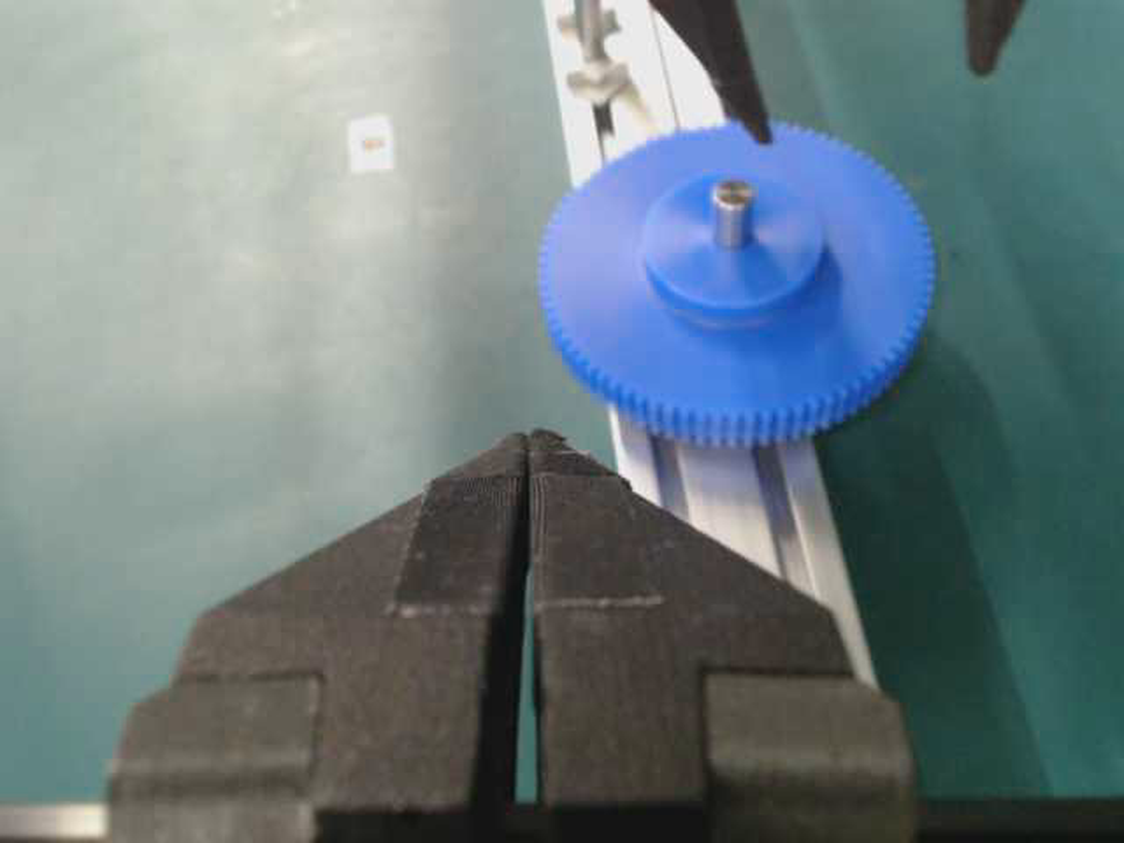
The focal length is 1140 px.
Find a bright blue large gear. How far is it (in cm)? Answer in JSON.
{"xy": [759, 343], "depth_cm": 33.5}
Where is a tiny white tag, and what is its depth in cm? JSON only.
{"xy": [369, 132], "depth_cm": 48.4}
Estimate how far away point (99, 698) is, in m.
0.36
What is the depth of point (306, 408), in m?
0.41
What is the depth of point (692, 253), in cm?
34.6
